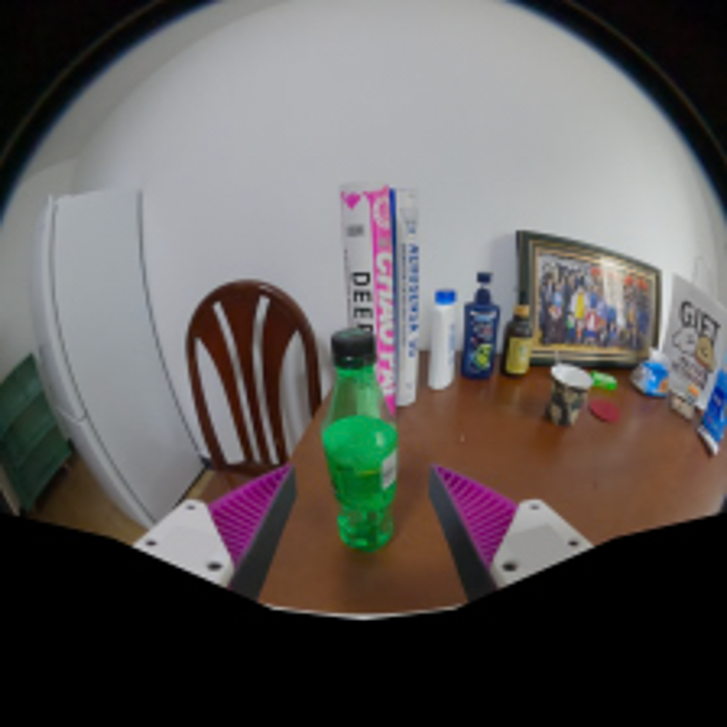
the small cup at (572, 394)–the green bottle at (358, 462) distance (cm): 42
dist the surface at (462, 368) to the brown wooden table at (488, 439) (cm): 24
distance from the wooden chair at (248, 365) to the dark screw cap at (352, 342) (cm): 64
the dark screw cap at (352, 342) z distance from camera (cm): 19
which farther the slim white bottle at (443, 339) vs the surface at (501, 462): slim white bottle at (443, 339)
